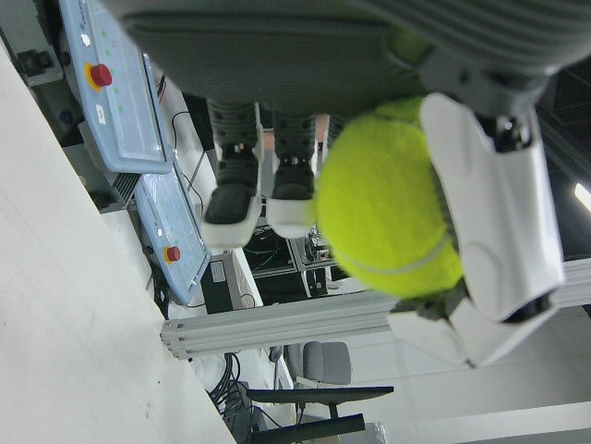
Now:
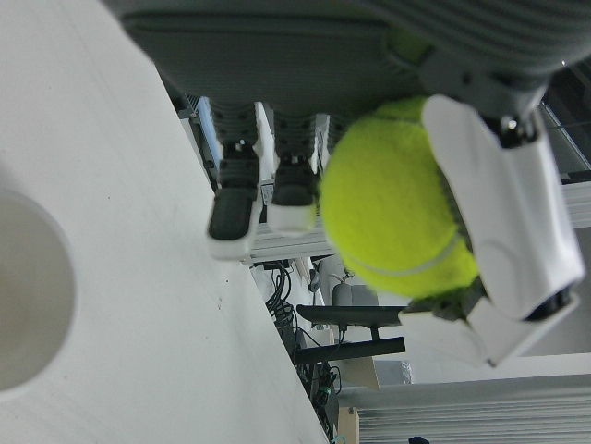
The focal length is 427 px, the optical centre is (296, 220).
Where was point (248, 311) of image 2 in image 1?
[186, 409]
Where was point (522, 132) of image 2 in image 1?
on the gripper
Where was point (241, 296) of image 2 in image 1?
[177, 394]
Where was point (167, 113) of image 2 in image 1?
[88, 215]
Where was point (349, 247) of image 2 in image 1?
moved
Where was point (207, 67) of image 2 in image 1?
on the gripper
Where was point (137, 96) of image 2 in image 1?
[49, 205]
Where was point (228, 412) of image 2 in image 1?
out of view
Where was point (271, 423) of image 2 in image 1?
out of view
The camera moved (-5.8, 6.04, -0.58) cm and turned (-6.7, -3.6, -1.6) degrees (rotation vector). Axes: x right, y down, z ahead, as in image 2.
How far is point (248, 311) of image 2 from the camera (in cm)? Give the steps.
Same point in image 1: (186, 409)
Lens distortion: small
With the camera's turn undone = (186, 409) rotated by (6.7, 3.6, 1.6) degrees = (214, 347)
Disparity in y = 347 − 311 = 36 px
Pixels from centre = 347 − 220 = 127 px
Depth = (focal length × move down − pixels from centre × move ahead) ÷ disparity = (427 × 6.04 − 127 × (-0.58)) ÷ 36 = (2579.08 − (-73.66)) ÷ 36 = 2652.74 ÷ 36 = 73.7 cm
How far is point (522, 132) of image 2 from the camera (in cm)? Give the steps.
Same point in image 1: it moves with the camera, so can't triangulate
Depth by eye ≈ 7.6 cm
